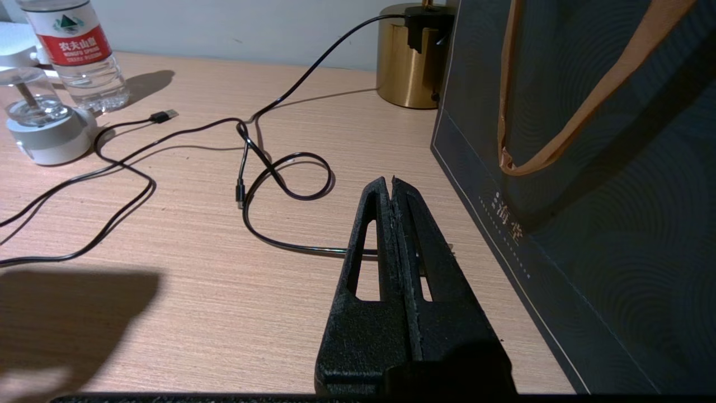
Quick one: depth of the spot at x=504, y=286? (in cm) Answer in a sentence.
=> From the lens, the spot at x=504, y=286 is about 29.4cm away.
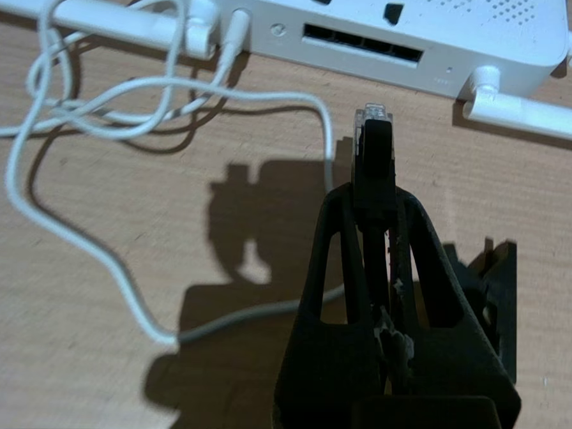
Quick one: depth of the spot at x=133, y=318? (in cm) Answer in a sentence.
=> From the lens, the spot at x=133, y=318 is about 15.8cm away.
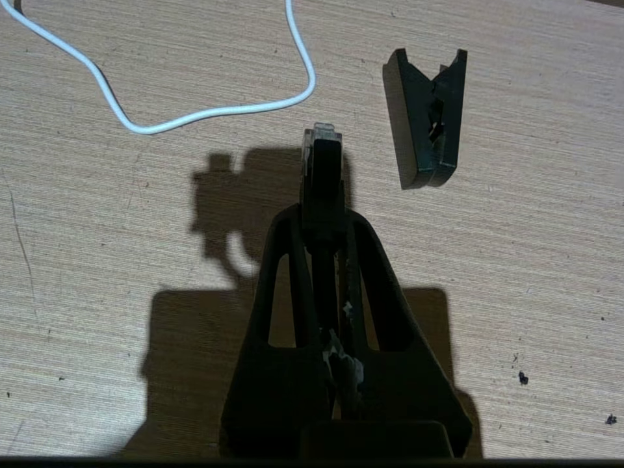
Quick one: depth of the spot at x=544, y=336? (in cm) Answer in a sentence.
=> From the lens, the spot at x=544, y=336 is about 19.9cm away.
